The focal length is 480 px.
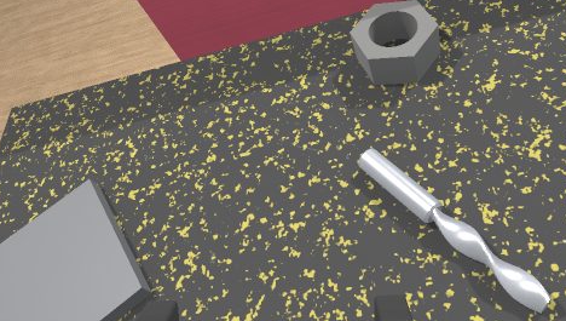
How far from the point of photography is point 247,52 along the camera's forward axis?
0.290m

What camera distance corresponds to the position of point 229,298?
21.4 centimetres

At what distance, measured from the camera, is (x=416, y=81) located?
0.238 m

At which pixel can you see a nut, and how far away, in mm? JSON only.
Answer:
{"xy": [393, 28], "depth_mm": 252}

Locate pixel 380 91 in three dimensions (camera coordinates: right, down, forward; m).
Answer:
(0.050, -0.035, 0.244)

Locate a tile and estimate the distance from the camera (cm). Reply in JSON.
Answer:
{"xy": [48, 293], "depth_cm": 23.5}

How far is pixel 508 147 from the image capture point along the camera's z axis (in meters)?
0.207

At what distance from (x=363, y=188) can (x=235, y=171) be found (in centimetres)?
6.7

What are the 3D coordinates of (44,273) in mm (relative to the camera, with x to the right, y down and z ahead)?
(-112, 52, 242)

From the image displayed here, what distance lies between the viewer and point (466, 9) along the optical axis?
25.4 centimetres

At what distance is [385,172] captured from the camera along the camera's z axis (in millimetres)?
208

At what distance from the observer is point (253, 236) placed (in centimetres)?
22.6

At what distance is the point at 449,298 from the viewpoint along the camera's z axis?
18.5 centimetres
